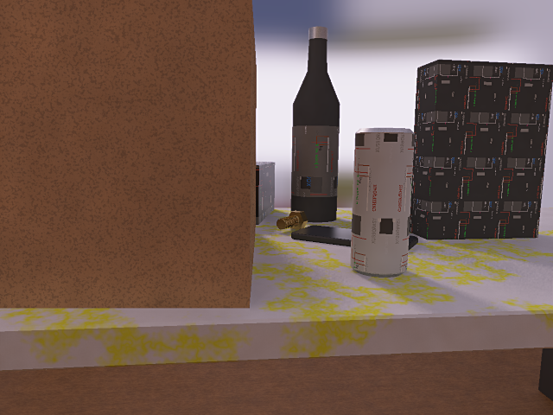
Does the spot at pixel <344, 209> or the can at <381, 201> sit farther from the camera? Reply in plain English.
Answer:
Of the two, the spot at pixel <344, 209> and the can at <381, 201>, the farther is the spot at pixel <344, 209>.
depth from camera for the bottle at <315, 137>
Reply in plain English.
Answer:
In this image, the depth of the bottle at <315, 137> is roughly 66.8cm.
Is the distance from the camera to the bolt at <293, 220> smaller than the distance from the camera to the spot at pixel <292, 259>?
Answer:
No.
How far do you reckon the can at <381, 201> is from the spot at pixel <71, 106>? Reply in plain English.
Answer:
In the real scene, the can at <381, 201> and the spot at pixel <71, 106> are separated by 25.5cm, point to point.
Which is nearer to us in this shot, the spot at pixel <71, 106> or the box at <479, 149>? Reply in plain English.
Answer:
Depth-wise, of the spot at pixel <71, 106> and the box at <479, 149>, the nearer is the spot at pixel <71, 106>.
